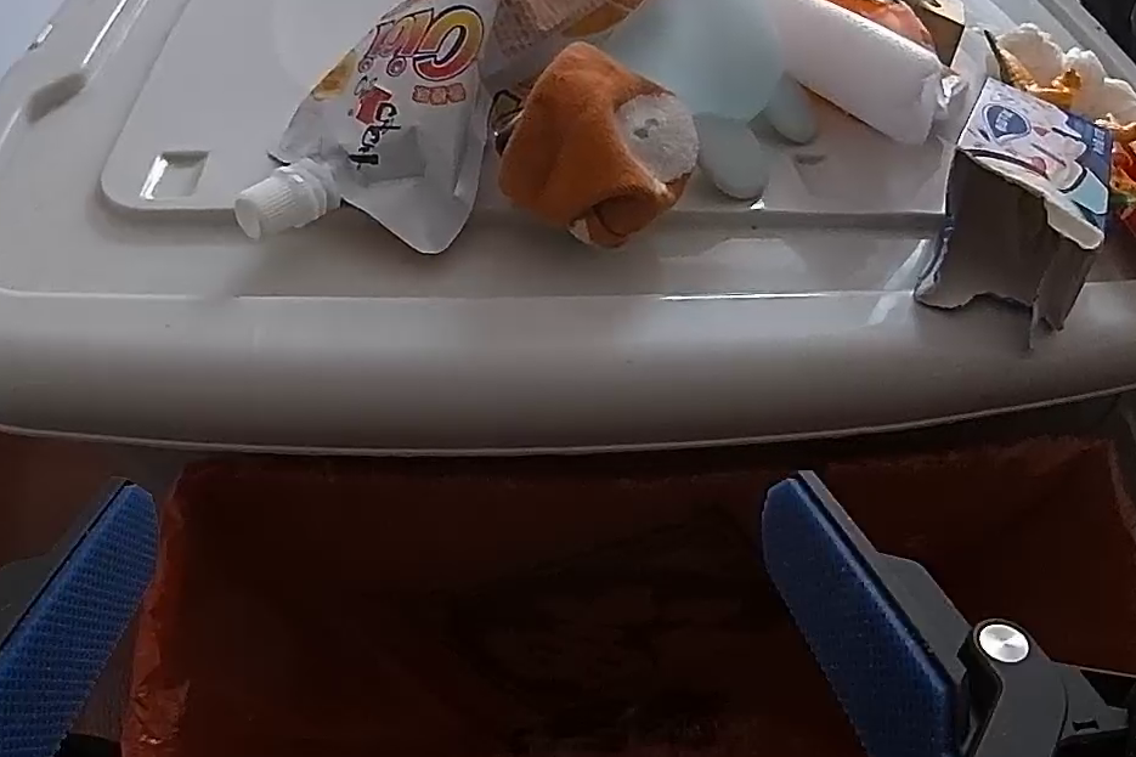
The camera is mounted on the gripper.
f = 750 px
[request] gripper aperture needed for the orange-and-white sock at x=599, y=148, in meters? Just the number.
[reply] 0.051
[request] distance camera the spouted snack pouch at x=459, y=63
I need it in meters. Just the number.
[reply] 0.216
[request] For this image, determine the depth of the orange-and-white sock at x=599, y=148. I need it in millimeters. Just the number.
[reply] 197
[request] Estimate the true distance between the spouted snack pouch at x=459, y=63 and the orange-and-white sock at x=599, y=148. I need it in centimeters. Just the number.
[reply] 5.1
